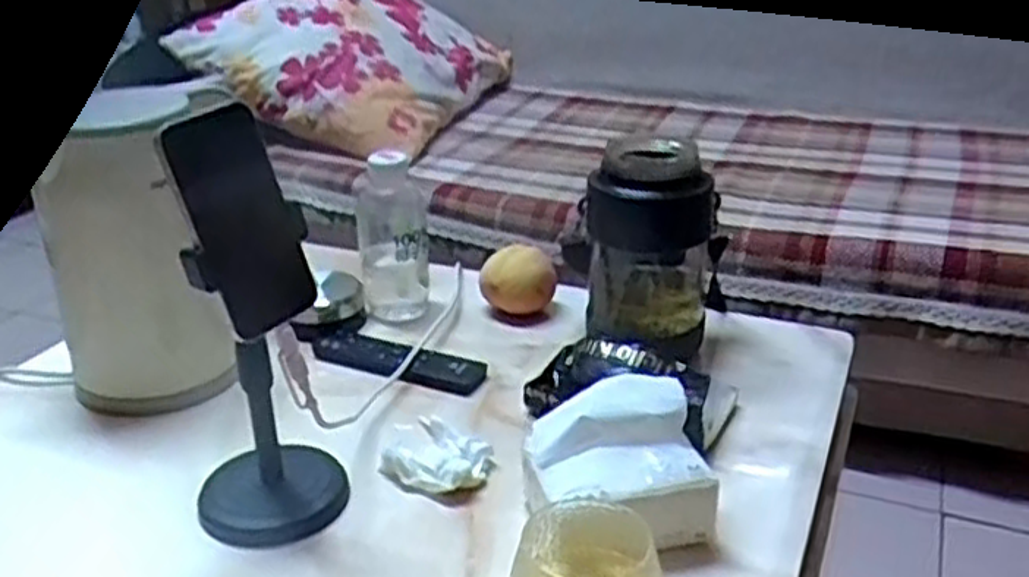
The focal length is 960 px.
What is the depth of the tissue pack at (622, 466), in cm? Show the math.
Opposite edges: (524, 478), (718, 479)
True span across the line of sight ~ 13.6 cm
Apparent span = sqrt((718 - 524)**2 + (479 - 478)**2) = 194 px
Depth = focal length * true span / apparent span = 960 * 13.6 / 194 = 67.3 cm
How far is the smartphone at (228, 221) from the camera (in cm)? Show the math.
Opposite edges: (192, 117), (271, 330)
True span across the line of sight ~ 14.4 cm
Apparent span = sqrt((271 - 192)**2 + (330 - 117)**2) = 227 px
Depth = focal length * true span / apparent span = 960 * 14.4 / 227 = 60.9 cm
